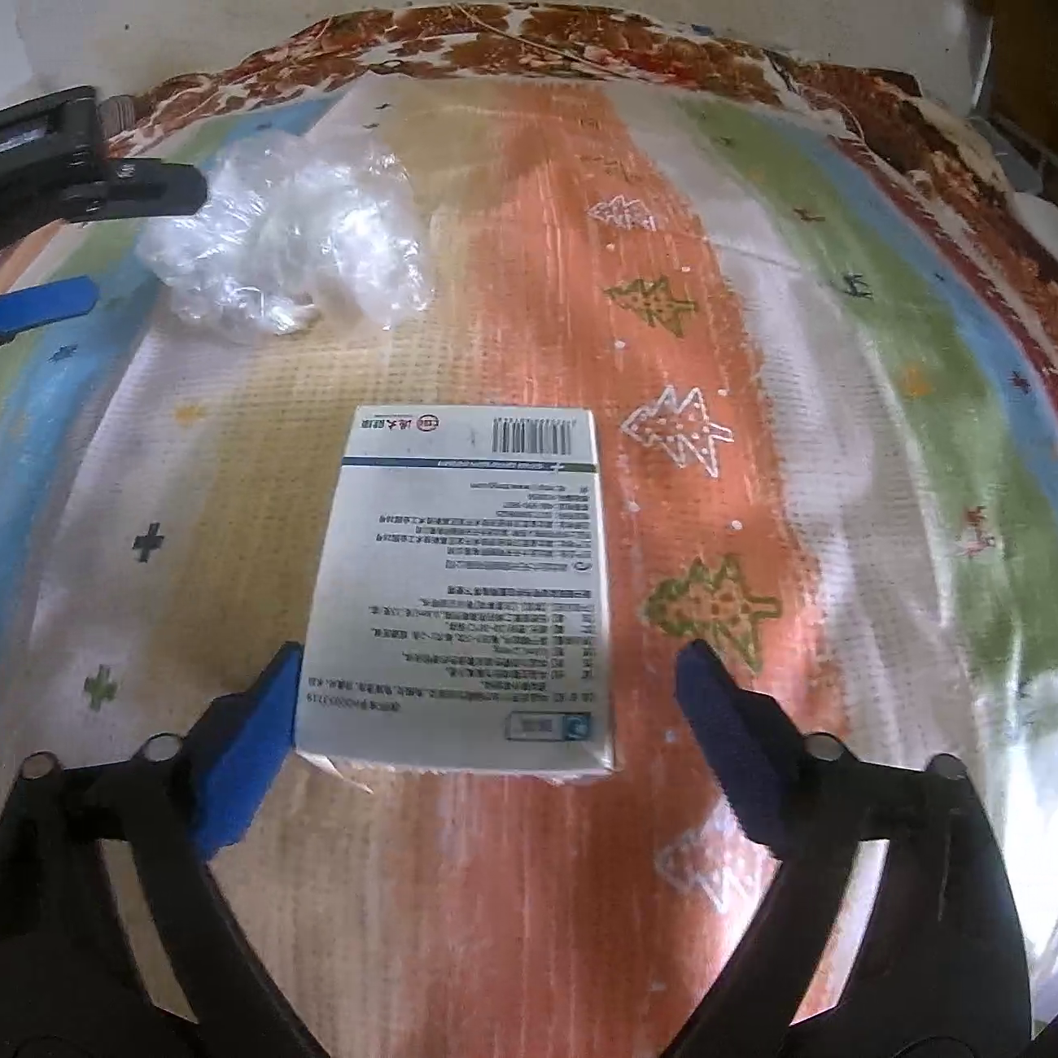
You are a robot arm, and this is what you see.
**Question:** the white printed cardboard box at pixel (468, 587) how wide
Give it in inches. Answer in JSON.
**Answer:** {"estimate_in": 2.6}

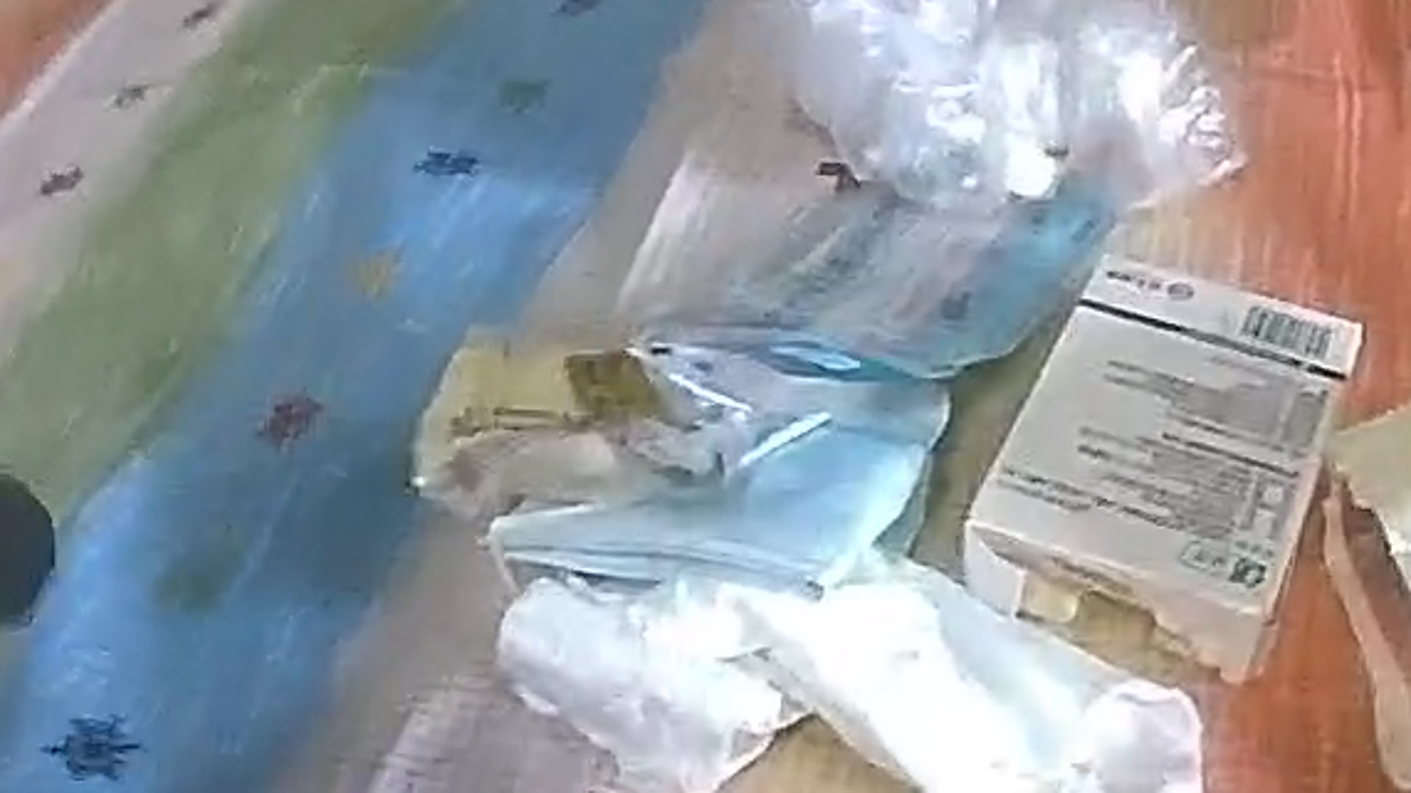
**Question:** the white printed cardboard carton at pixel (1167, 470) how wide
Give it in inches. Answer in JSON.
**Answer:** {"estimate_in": 2.8}

